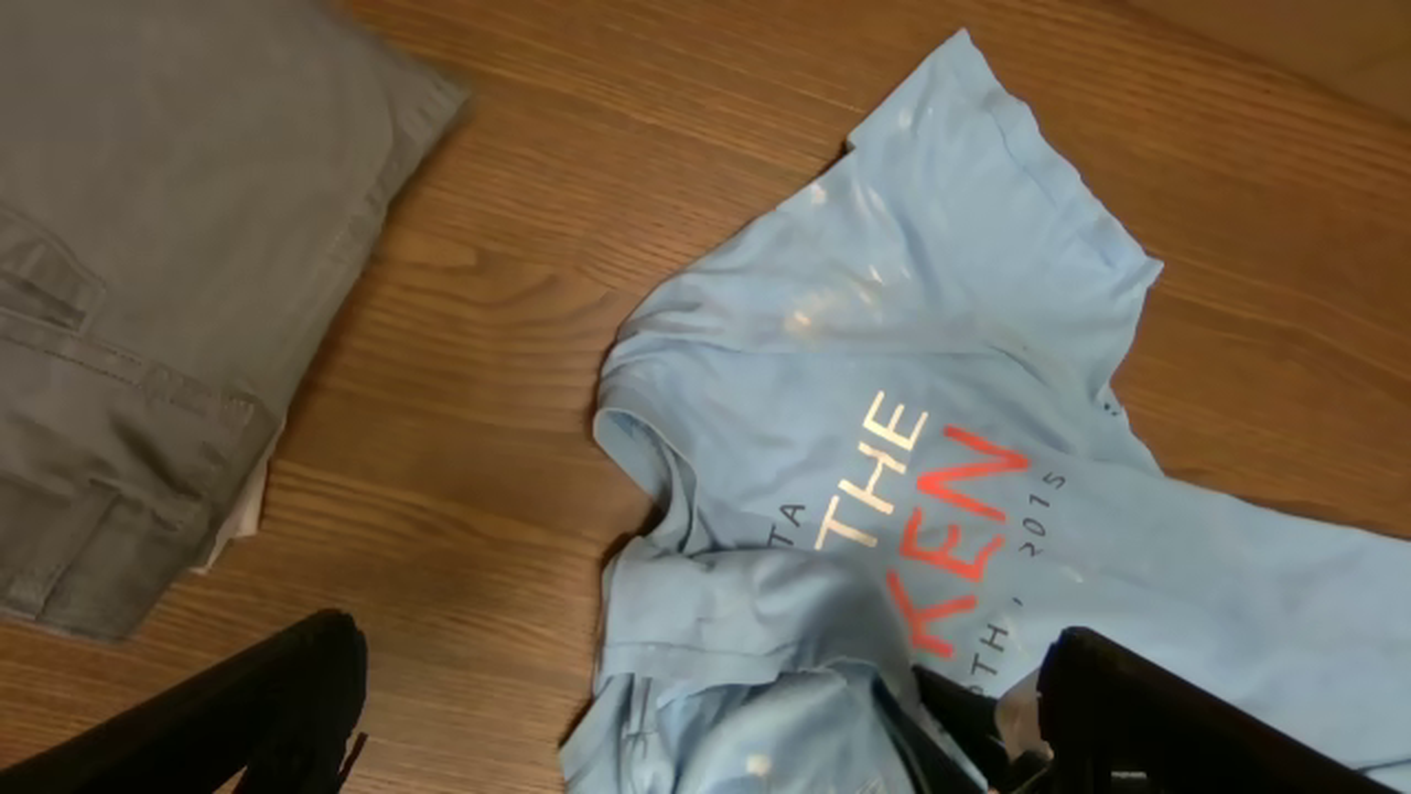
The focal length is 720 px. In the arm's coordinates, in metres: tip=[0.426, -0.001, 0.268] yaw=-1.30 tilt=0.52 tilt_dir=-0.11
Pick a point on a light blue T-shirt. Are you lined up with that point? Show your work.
Light blue T-shirt: pixel (865, 420)
Spot straight below the gripper: (594, 478)
Gap right in the image ≈ 0.143 m
Gap up in the image ≈ 0.031 m
Image right, in the arm's axes = (cos(yaw), sin(yaw)) = (cos(-1.30), sin(-1.30)) = (0.267, -0.964)
Image up, in the arm's axes = (-sin(yaw), cos(yaw)) = (0.964, 0.267)
Move = gap right × image right + gap up × image up = 0.143 × (0.267, -0.964) + 0.031 × (0.964, 0.267) = (0.068, -0.130) m
Goal = tip + move = (0.426, -0.001) + (0.068, -0.130) = (0.494, -0.131) m
Distance to move = √(0.068² + (-0.130)²) = 0.147 m
Lined up (within 0.02 m)? 0.147 ≥ 0.02, so no
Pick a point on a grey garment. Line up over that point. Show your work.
Grey garment: pixel (223, 124)
Spot straight below the gripper: (594, 478)
Gap right in the image ≈ -0.143 m
Gap up in the image ≈ 0.138 m
Image right, in the arm's axes = (cos(yaw), sin(yaw)) = (cos(-1.30), sin(-1.30)) = (0.267, -0.964)
Image up, in the arm's axes = (-sin(yaw), cos(yaw)) = (0.964, 0.267)
Move = gap right × image right + gap up × image up = -0.143 × (0.267, -0.964) + 0.138 × (0.964, 0.267) = (0.095, 0.175) m
Goal = tip + move = (0.426, -0.001) + (0.095, 0.175) = (0.521, 0.174) m
Distance to move = √(0.095² + 0.175²) = 0.199 m
Lined up to begin with (within 0.02 m)? 0.199 ≥ 0.02, so no
